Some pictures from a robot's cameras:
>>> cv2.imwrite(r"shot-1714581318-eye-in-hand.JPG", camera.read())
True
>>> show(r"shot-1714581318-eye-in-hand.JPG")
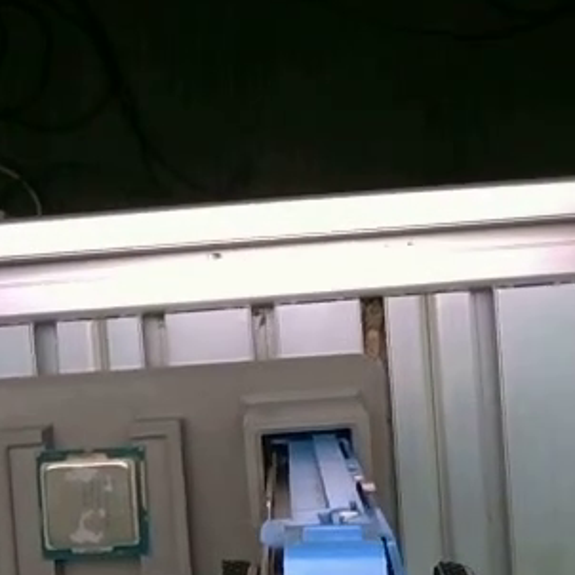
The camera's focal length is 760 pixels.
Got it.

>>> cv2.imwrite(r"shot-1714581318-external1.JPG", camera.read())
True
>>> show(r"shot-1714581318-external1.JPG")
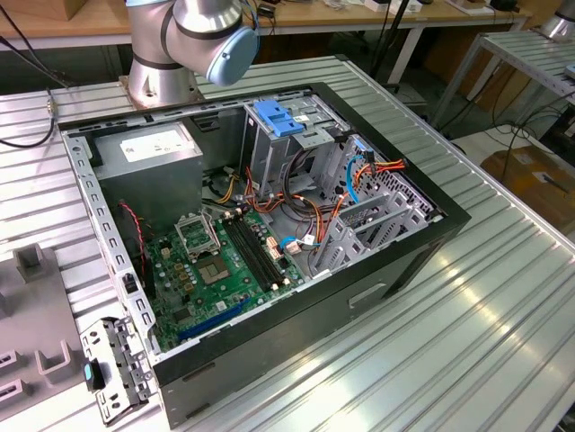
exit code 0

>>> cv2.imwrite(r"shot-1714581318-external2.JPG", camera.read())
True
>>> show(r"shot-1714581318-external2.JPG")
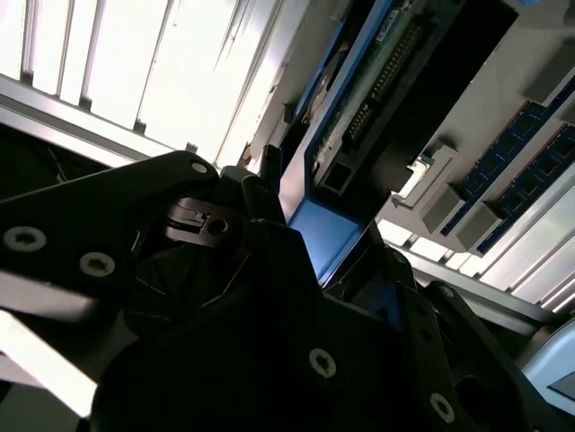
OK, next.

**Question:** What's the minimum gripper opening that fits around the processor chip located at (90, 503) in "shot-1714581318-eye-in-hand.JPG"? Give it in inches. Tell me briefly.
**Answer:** Measured across, the processor chip located at (90, 503) in "shot-1714581318-eye-in-hand.JPG" comes to 1.4 inches.

